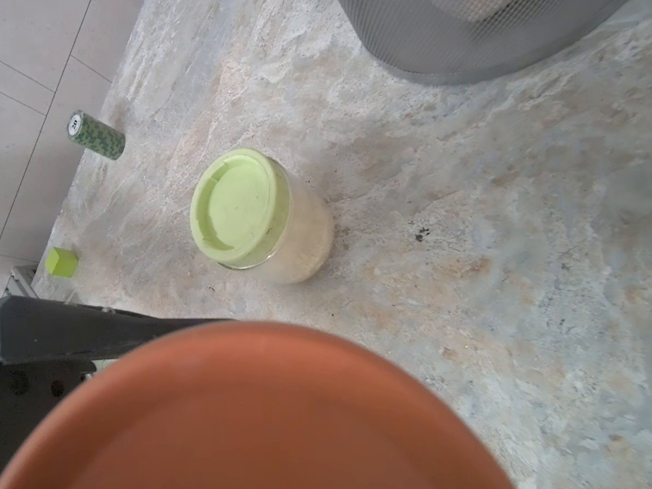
The segment joining the surface at column 352, row 174 and the surface at column 134, row 259 has a length of 30.3 centimetres.
Looking through the camera, the surface at column 562, row 113 is about 30.2 centimetres away.
The surface at column 120, row 27 lies at roughly 58.1 centimetres from the camera.
